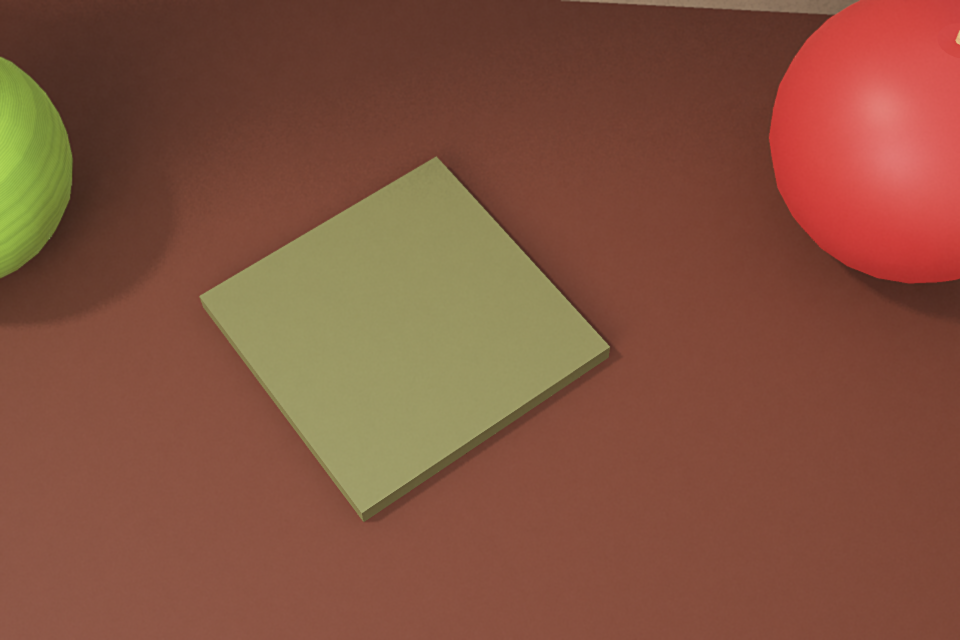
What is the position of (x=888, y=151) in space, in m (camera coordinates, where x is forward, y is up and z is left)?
(0.322, 0.039, -0.095)

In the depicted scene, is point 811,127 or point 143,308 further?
point 143,308

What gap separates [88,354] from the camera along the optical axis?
0.36 meters

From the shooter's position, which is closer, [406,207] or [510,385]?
[510,385]

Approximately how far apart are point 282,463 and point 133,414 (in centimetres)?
4.2

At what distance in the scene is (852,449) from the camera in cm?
34.8

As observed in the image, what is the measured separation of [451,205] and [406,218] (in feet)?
0.04

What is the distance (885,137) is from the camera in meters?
0.32

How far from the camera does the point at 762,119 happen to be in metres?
0.40

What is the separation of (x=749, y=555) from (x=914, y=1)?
0.14 metres

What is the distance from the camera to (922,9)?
33.2 centimetres

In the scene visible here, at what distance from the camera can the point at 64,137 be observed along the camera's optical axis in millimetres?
360

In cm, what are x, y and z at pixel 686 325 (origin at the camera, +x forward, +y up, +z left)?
(36.7, -0.1, -5.5)

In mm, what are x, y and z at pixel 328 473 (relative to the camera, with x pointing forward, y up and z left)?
(345, -38, 38)

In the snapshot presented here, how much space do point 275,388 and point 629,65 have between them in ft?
0.49

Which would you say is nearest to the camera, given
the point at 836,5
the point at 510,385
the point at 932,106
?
the point at 932,106

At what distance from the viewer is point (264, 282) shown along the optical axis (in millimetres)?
369

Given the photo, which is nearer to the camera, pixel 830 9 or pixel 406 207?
pixel 406 207

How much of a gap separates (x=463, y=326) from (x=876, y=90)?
0.388ft

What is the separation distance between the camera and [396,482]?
339 mm

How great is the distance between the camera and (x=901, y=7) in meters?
0.33

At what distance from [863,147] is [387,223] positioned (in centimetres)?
12.8

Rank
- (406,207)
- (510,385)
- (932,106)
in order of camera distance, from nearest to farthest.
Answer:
(932,106) < (510,385) < (406,207)
